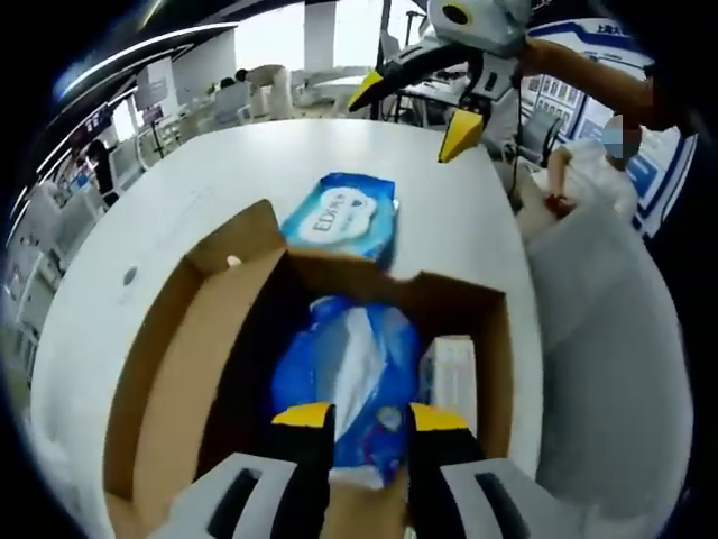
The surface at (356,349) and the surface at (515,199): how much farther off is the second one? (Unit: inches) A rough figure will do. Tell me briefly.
My estimate is 28 in.
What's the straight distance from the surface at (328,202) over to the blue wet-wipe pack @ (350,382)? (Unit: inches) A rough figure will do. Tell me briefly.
Best guess: 9 in.
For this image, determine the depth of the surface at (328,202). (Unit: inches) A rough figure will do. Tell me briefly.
About 11 in from the camera.
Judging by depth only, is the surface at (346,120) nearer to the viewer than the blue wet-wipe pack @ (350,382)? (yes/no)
no
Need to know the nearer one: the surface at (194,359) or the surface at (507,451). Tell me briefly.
That's the surface at (507,451).
